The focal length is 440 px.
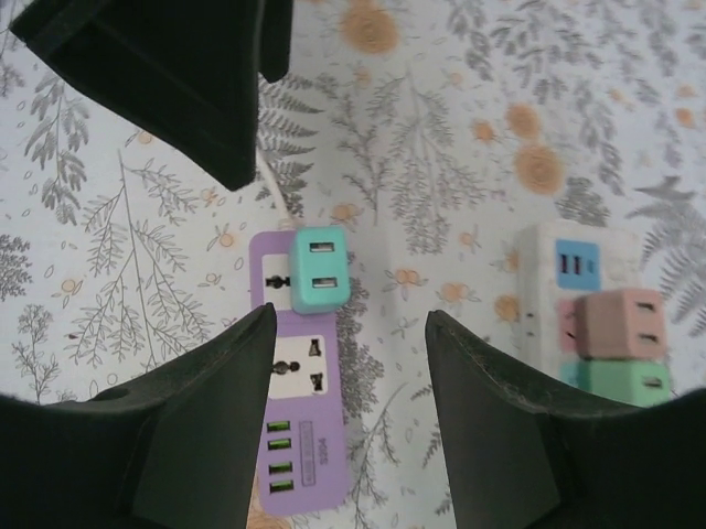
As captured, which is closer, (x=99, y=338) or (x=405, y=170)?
(x=99, y=338)

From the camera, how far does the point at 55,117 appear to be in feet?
0.92

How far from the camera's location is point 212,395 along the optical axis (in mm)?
85

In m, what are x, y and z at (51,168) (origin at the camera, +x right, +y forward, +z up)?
(-0.194, 0.274, 0.060)

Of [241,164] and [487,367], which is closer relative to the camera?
[487,367]

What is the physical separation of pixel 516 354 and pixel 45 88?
0.37m

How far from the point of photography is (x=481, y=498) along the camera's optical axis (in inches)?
3.31

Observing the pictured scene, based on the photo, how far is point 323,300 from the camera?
21.2 cm

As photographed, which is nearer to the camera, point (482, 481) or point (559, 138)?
point (482, 481)

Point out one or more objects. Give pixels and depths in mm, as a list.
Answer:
- white strip [574,265]: 297 mm

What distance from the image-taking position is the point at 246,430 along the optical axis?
0.364 ft

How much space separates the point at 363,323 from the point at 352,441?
7.5 centimetres

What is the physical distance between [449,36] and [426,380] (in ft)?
0.90

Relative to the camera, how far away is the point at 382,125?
1.065 ft

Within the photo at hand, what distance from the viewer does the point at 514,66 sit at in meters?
0.36

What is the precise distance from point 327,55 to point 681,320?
345mm

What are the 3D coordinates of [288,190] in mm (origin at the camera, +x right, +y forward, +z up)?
(-46, 300, 50)

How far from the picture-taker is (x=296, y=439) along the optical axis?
0.786ft
